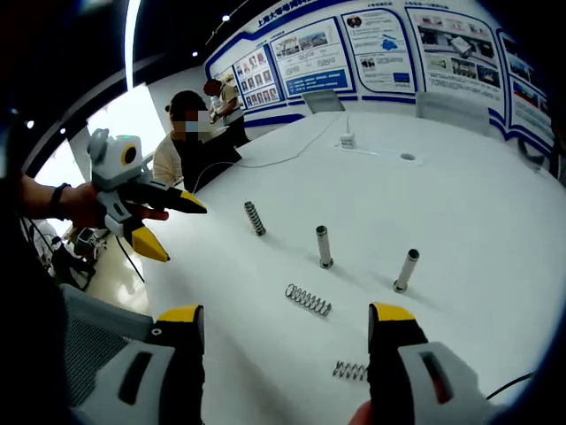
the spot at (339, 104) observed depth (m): 1.471
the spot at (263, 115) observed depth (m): 3.079
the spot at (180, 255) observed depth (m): 0.305
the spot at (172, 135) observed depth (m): 0.751
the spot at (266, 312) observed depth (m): 0.188
